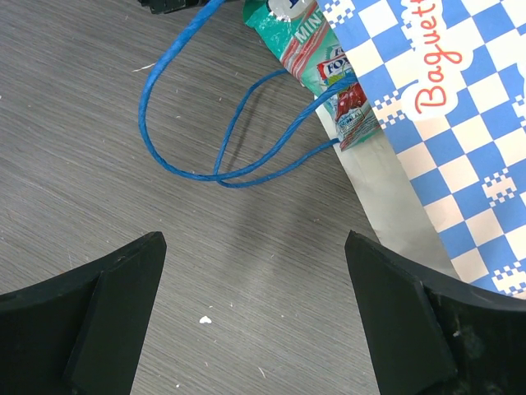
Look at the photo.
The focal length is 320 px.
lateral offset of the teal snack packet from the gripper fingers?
Right 2.9 cm

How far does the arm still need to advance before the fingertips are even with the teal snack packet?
18.0 cm

